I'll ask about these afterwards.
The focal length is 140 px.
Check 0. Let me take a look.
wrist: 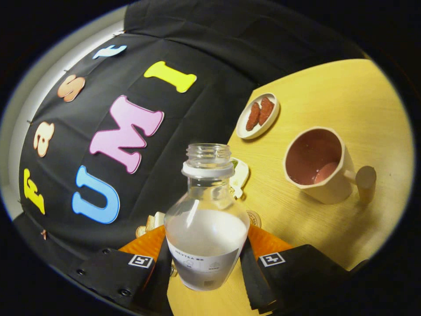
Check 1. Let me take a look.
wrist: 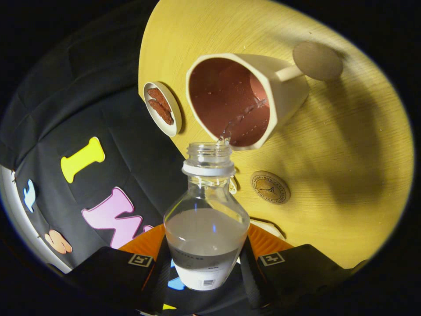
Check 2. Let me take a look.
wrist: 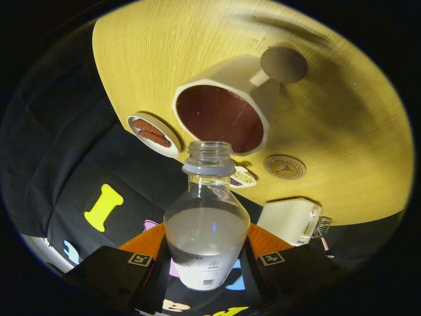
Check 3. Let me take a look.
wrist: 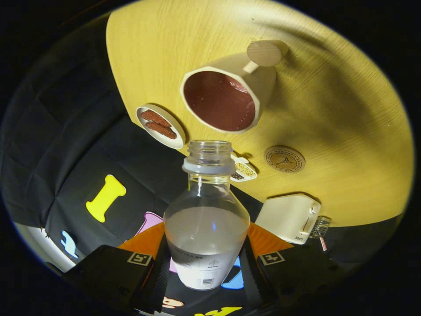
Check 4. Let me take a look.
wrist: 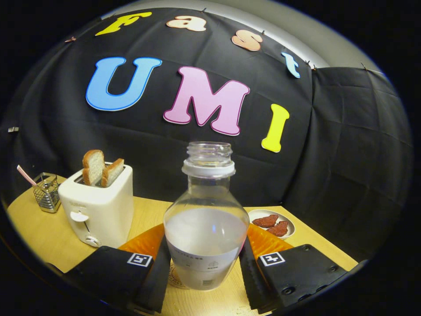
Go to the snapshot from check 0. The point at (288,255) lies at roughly 59mm from the camera.
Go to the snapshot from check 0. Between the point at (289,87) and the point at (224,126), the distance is 401mm.
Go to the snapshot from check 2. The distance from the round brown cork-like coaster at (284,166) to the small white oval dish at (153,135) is 366mm.
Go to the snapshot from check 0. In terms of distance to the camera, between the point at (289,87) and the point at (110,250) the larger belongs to the point at (289,87).
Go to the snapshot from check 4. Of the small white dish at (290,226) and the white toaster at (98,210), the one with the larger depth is the small white dish.
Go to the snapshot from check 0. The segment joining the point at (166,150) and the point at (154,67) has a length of 574mm.
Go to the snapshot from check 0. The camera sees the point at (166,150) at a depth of 639mm.
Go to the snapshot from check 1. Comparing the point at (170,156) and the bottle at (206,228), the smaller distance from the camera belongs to the bottle at (206,228).
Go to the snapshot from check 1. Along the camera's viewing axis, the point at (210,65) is 84mm out.
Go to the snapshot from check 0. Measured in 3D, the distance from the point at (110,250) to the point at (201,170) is 90mm.
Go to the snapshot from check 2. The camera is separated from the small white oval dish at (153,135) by 406mm.
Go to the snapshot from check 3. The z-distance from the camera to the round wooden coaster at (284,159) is 286mm.
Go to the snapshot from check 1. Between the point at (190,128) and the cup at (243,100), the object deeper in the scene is the point at (190,128).
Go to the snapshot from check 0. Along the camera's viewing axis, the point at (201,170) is 82mm out.
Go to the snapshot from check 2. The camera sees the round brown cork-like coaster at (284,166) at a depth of 275mm.
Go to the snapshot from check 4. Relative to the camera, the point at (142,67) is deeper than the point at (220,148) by 342mm.
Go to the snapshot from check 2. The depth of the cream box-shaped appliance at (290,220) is 300mm.
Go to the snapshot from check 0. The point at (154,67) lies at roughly 620mm from the camera.
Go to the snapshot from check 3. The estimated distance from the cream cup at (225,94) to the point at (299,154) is 196mm.
